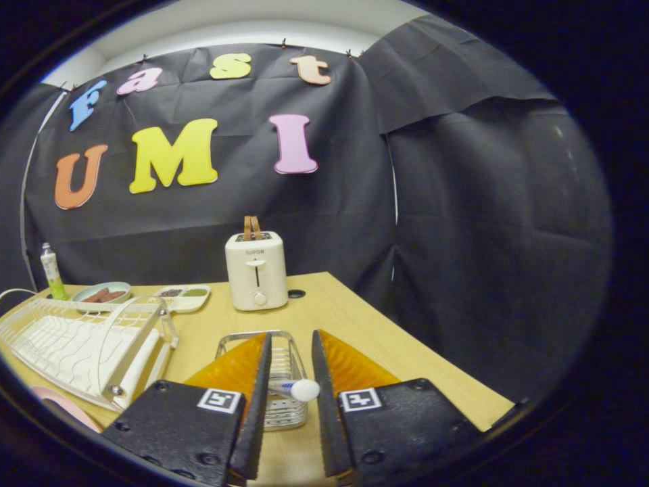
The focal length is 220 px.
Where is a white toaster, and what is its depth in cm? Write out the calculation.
Position in the image: (255, 256)
Opposite edges: (228, 273), (285, 268)
Apparent size = √((285 - 228)² + (273 - 268)²) = 57 px
Actual size ≈ 12.0 cm
Distance = focal length × actual size / apparent size = 220 × 12.0 / 57 = 46.3 cm
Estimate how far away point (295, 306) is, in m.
0.472
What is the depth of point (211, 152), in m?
0.674
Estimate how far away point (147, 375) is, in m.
0.202
